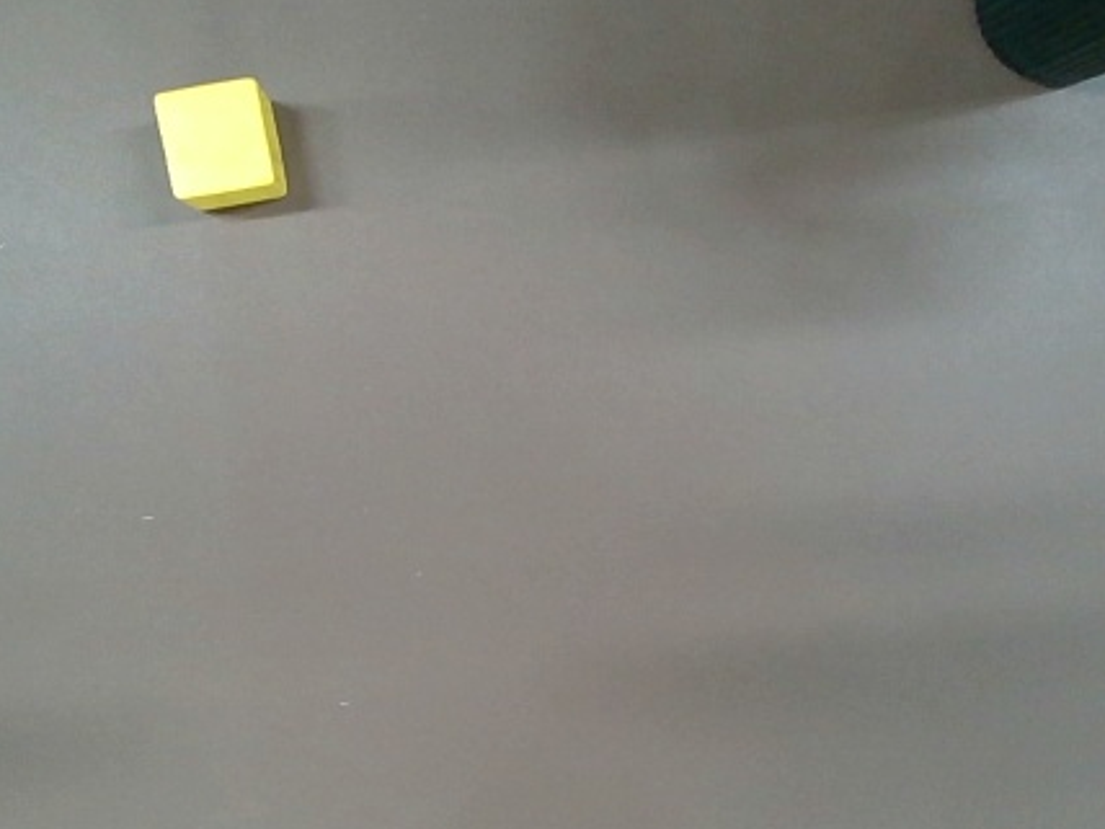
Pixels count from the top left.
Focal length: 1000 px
If the yellow block located at 220,135 were pushed sideways toward the image's nearest edge, would it go right or left?
(1) left
(2) right
1
Suppose the planner flips the frame vertically. Which side, left or right, holds the yellow block located at 220,135?
(1) left
(2) right
1
